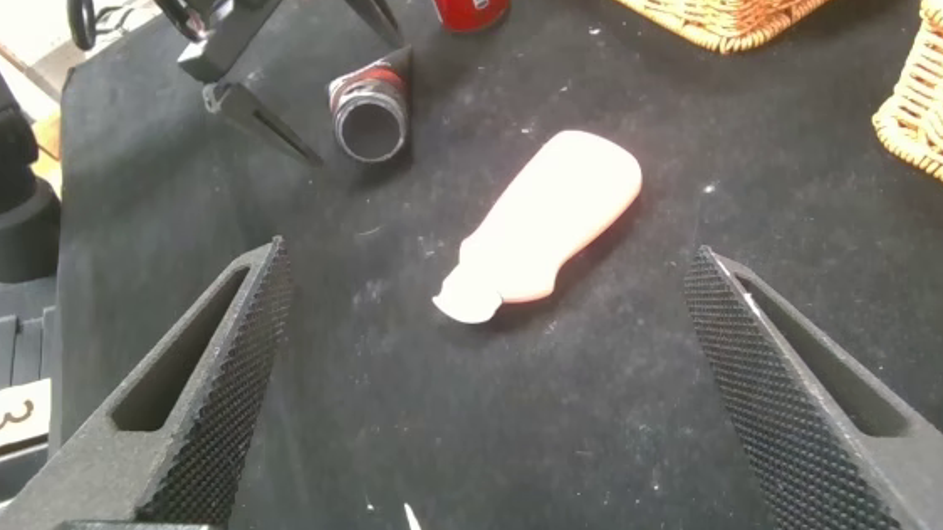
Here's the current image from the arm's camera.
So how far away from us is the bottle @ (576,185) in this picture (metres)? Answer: About 0.270 m
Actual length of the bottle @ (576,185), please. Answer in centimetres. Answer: About 11.8 cm
